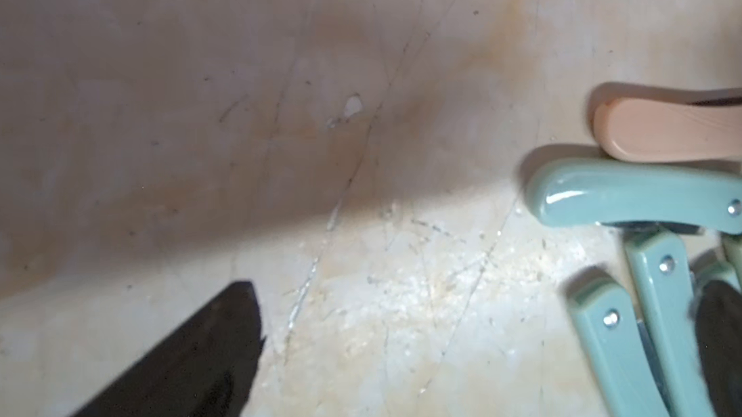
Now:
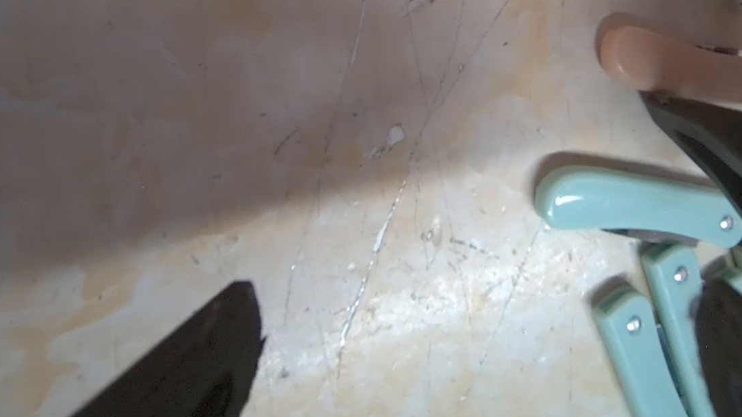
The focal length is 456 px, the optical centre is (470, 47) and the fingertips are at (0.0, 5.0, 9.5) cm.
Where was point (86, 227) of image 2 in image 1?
[12, 192]
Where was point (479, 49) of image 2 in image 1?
[447, 17]
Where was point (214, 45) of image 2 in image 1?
[155, 2]
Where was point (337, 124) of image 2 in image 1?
[288, 92]
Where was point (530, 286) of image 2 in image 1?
[499, 273]
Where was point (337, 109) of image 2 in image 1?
[289, 76]
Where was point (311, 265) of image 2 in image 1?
[258, 241]
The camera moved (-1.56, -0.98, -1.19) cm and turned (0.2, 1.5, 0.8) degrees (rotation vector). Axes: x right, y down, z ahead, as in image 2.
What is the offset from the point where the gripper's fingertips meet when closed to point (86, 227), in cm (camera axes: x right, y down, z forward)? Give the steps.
Match in image 1: (12, 192)
Lens distortion: small
With the camera's turn undone = (12, 192) rotated by (-0.2, -1.5, -0.8) degrees = (-11, 204)
Parallax in x = -11 − 86 = -97 px
Pixels from centre = -11 − 470 = -481 px
Depth = (focal length × move right − pixels from centre × move ahead) / parallax = (456 × (-1.56) − (-481) × (-1.19)) / (-97) = (-711.36 − 572.39) / (-97) = -1283.75 / (-97) = 13.2 cm
Right of the camera ≈ -11.2 cm
Down from the camera ≈ 4.9 cm
From the fingertips = (right, down, depth) − fingertips = (-11.2, 4.9, 13.2) − (0.0, 5.0, 9.5) = (-11.2, -0.1, 3.7) cm
Between the fingers? no
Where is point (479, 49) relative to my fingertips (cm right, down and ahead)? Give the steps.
Match in image 1: (447, 17)
Lens distortion: small
With the camera's turn undone = (447, 17) rotated by (-0.2, -1.5, -0.8) degrees = (435, 19)
Parallax in x = 435 − 479 = -44 px
Pixels from centre = 435 − 470 = -35 px
Depth = (focal length × move right − pixels from centre × move ahead) / parallax = (456 × (-1.56) − (-35) × (-1.19)) / (-44) = (-711.36 − 41.65) / (-44) = -753.01 / (-44) = 17.1 cm
Right of the camera = (x − centre x) × depth / focal length = (479 − 470) × 17.1 / 456 = 0.3 cm
Down from the camera = (y − centre y) × depth / focal length = (49 − 47) × 17.1 / 456 = 0.1 cm
From the fingertips = (right, down, depth) − fingertips = (0.3, 0.1, 17.1) − (0.0, 5.0, 9.5) = (0.3, -4.9, 7.6) cm
Between the fingers? no
